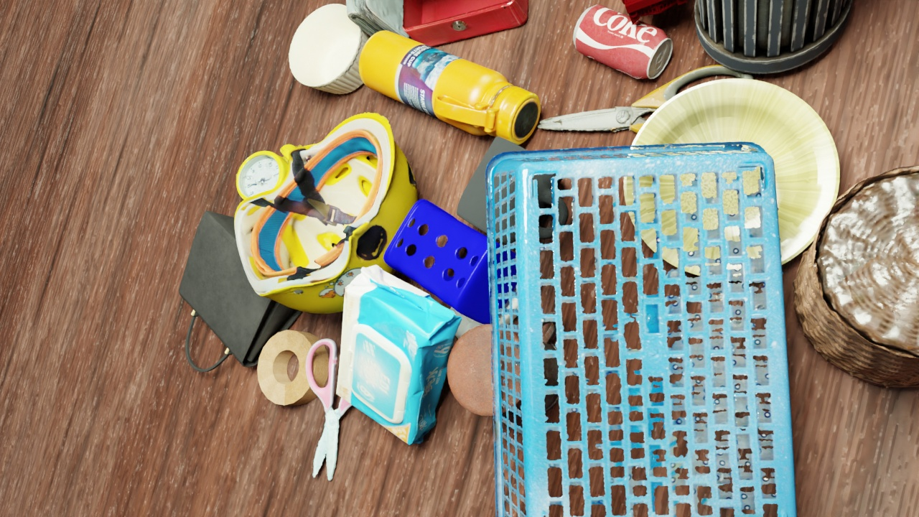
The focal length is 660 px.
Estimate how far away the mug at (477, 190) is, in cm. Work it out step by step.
Opposite edges: (477, 167), (569, 221)
True size across the view ≈ 11.5 cm
Size in the image = √((569 − 477)² + (221 − 167)²) = 107 px
Depth = focal length × true size / size in the image = 660 × 11.5 / 107 = 70.9 cm
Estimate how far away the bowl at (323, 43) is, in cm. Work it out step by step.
Opposite edges: (333, 3), (333, 93)
True size across the view ≈ 12.1 cm
Size in the image = 93 − 3 = 90 px
Depth = focal length × true size / size in the image = 660 × 12.1 / 90 = 88.7 cm
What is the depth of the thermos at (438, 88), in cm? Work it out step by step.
Opposite edges: (360, 53), (538, 124)
True size across the view ≈ 22.7 cm
Size in the image = √((538 − 360)² + (124 − 53)²) = 192 px
Depth = focal length × true size / size in the image = 660 × 22.7 / 192 = 78.0 cm
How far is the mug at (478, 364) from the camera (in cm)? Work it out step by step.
Opposite edges: (548, 323), (474, 414)
True size across the view ≈ 11.8 cm
Size in the image = √((548 − 474)² + (414 − 323)²) = 117 px
Depth = focal length × true size / size in the image = 660 × 11.8 / 117 = 66.6 cm
